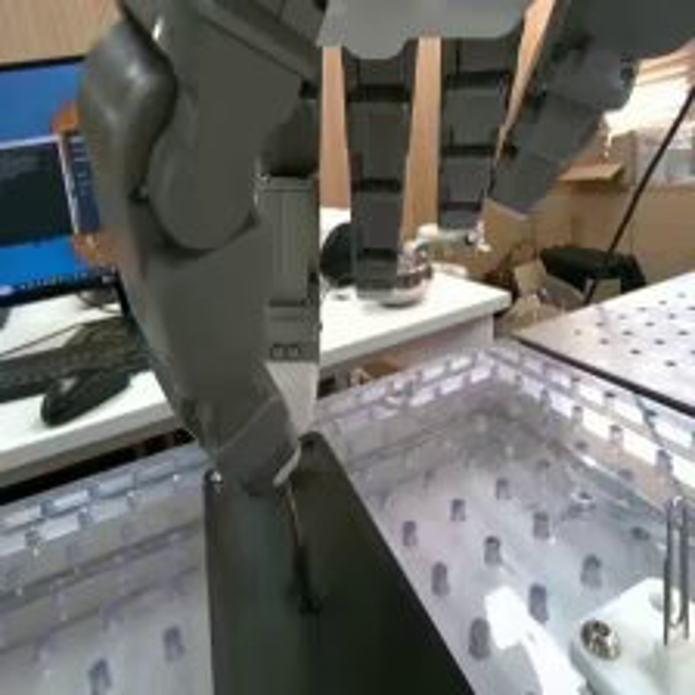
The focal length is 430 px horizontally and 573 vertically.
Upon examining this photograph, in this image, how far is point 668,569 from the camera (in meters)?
0.11

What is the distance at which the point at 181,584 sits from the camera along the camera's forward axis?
182 millimetres

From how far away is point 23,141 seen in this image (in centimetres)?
77.9

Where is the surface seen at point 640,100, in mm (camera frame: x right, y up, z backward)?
(1731, 1109, -2529)

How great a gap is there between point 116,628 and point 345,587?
0.09 metres

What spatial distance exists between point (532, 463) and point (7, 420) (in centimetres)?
65.7

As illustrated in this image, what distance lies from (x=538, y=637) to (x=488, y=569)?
2.8 cm

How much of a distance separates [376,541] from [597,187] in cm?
302.2

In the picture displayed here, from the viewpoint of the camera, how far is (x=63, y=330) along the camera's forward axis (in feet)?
3.06

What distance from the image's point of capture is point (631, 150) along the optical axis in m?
2.48

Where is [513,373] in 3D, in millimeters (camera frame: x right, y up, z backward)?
(115, -15, -301)

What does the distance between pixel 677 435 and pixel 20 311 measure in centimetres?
152.3

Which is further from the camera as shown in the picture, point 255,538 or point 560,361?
point 560,361

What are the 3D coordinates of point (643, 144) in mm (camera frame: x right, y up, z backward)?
(1675, 873, -2421)

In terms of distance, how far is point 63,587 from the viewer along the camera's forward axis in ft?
0.63

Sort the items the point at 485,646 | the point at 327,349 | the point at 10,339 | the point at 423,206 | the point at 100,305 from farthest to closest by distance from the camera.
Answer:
the point at 423,206 > the point at 100,305 > the point at 10,339 > the point at 327,349 > the point at 485,646

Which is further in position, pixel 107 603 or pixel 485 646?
pixel 107 603

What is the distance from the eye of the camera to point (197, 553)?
0.646 feet

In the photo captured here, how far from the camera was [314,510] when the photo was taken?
0.19 m

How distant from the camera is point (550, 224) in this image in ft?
9.90

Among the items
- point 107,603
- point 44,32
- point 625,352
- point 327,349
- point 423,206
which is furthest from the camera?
point 423,206

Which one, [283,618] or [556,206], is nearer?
[283,618]

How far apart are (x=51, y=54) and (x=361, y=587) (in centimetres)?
278.0
